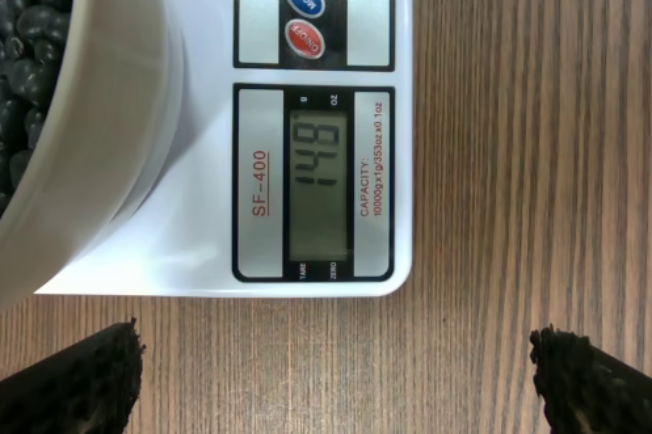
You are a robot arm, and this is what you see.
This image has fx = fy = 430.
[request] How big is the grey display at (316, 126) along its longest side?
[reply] 5 centimetres.
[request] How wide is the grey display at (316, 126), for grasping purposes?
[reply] 2 centimetres.
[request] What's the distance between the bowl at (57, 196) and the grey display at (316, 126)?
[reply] 8 centimetres.
